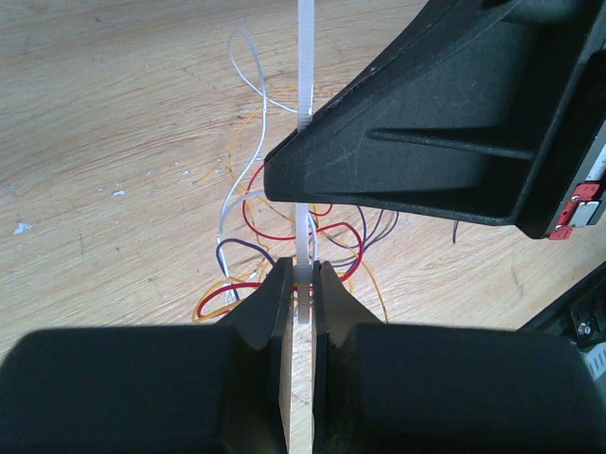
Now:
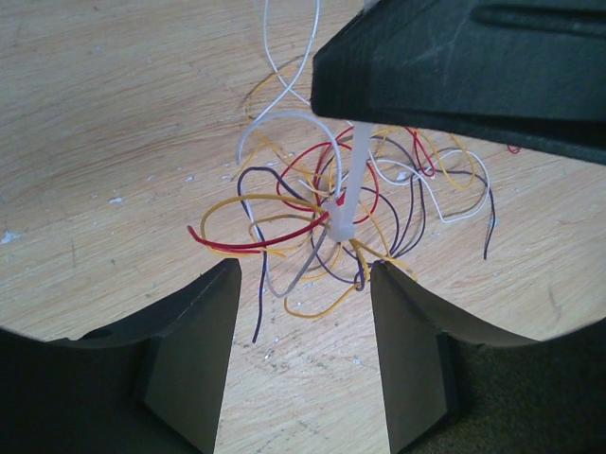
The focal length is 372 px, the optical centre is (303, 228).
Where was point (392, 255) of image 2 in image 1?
[367, 242]
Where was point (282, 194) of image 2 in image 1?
hidden
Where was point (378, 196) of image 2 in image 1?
hidden
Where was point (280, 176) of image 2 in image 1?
hidden
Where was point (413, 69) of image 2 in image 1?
moved
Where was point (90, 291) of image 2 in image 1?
[97, 276]
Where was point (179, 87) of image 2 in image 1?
[174, 90]
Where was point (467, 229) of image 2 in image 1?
hidden
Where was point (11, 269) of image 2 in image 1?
[25, 256]
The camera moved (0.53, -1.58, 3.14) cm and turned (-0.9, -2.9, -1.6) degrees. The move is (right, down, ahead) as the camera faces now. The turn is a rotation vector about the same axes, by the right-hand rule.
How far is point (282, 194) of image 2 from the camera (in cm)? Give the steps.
Match in image 1: hidden, so can't triangulate
Estimated depth ~ 29.6 cm
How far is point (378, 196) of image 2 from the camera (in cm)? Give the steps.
Match in image 1: hidden, so can't triangulate
Estimated depth ~ 32.5 cm
